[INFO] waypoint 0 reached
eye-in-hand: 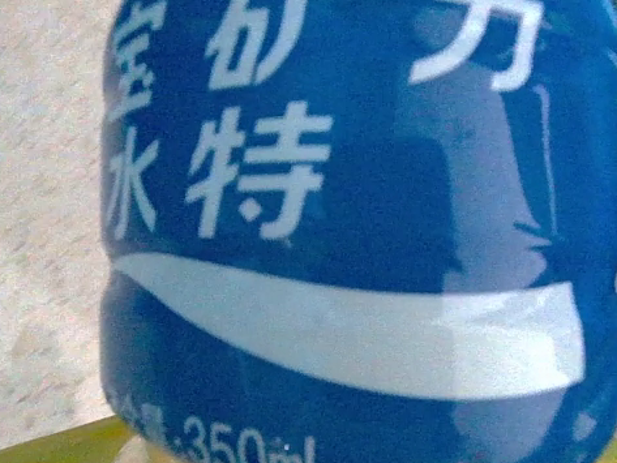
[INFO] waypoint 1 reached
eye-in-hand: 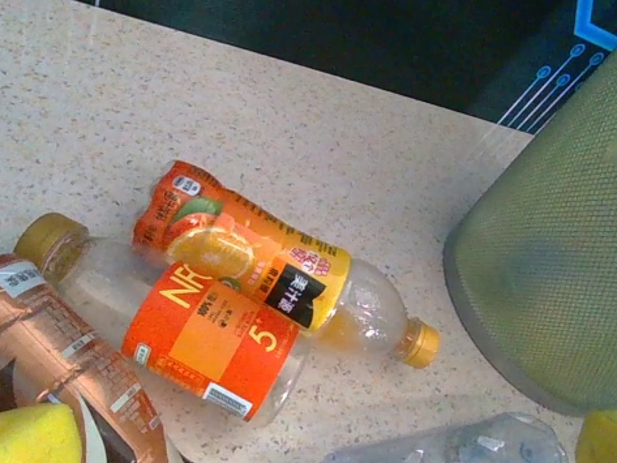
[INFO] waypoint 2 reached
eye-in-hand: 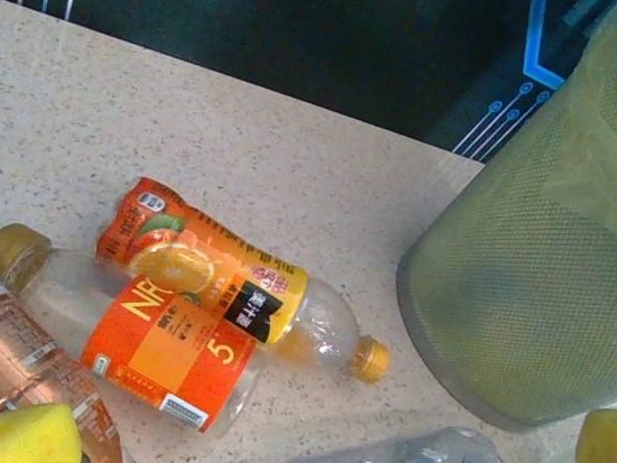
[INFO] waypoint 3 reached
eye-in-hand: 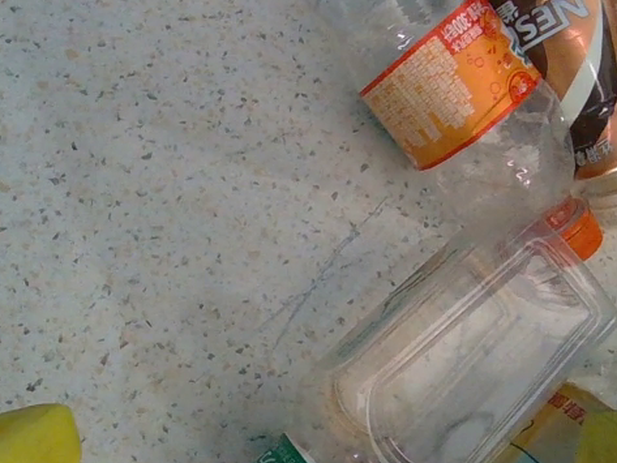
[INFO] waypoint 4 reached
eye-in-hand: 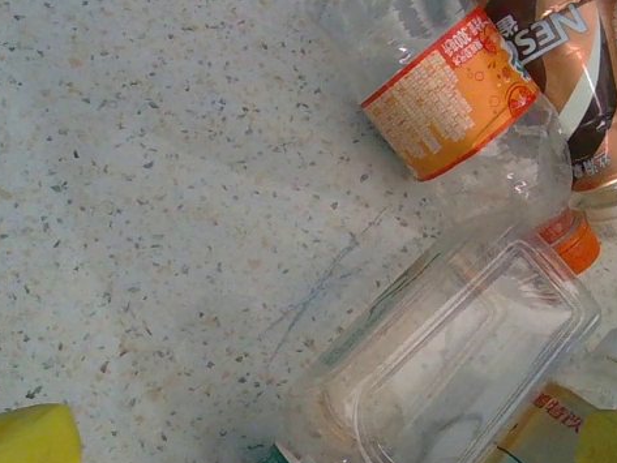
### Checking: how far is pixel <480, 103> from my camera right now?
7.2 inches.

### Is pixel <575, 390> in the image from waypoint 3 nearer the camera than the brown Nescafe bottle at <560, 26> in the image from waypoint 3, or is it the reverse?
Pixel <575, 390> in the image from waypoint 3.

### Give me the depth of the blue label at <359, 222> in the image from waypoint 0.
2.3 inches.

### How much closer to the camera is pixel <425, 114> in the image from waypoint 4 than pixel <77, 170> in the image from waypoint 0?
3.4 inches.

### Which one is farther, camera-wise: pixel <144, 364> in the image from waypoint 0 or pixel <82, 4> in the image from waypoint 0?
Pixel <82, 4> in the image from waypoint 0.

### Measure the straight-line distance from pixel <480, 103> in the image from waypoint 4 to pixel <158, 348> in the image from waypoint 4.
6.0 inches.

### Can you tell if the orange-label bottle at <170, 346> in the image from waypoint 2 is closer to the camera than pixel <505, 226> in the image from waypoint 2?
Yep.

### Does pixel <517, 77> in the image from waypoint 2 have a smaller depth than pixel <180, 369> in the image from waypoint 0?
Nope.

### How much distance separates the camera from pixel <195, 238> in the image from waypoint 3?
8.2 inches.

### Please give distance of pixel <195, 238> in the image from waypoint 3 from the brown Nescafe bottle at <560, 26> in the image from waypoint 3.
6.5 inches.

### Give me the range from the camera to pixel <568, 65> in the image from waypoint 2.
25.0 inches.

